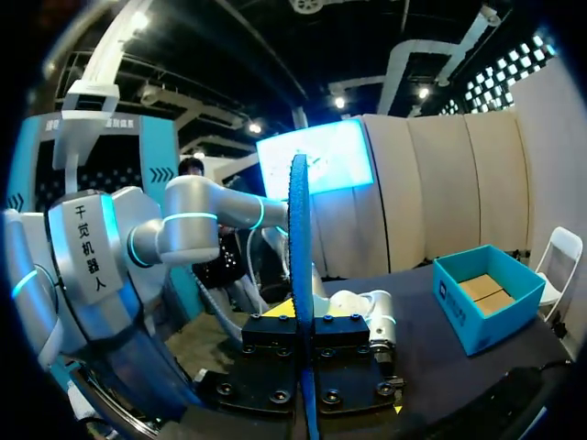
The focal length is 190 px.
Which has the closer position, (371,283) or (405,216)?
(371,283)

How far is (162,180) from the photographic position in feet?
6.337

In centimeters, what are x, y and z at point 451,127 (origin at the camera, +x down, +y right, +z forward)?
(-116.3, 172.7, 159.3)

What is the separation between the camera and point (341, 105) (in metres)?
4.694

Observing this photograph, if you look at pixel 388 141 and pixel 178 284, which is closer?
pixel 388 141

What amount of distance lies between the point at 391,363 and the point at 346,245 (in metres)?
1.787

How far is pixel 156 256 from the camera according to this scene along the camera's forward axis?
34.4 cm

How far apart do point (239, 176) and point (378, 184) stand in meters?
1.750

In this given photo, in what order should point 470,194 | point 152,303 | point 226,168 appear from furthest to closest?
point 226,168 > point 470,194 > point 152,303

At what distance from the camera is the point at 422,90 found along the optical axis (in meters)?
3.725

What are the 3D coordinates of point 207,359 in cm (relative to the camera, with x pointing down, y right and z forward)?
(125.8, -92.4, 130.7)

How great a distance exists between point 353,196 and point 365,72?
419.7 cm

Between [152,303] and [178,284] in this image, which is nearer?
[152,303]

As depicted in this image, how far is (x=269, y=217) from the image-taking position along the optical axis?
573 mm

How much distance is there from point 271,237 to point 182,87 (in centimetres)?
427.4

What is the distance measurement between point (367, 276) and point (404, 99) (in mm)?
5309

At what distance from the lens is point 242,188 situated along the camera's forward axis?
2431 mm

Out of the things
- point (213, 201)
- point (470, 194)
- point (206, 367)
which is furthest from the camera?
point (470, 194)

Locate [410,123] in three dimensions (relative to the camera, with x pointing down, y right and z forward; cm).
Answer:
(-119.9, 121.7, 179.7)

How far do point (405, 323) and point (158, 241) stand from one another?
0.732 m

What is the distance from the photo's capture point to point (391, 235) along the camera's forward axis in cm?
184.5

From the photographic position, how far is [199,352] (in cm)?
141.1

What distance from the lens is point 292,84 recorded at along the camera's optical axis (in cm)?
385.3
